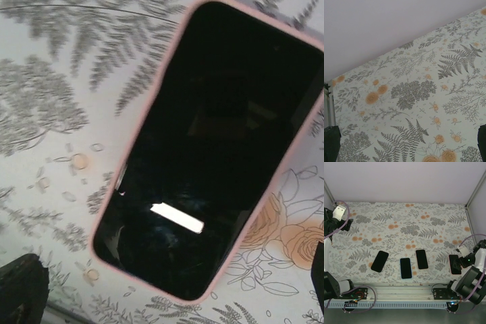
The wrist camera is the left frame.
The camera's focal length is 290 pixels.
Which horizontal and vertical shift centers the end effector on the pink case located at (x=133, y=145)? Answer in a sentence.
Shift 3 cm left and 2 cm up.
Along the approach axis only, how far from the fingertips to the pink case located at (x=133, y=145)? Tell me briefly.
Approx. 7 cm.
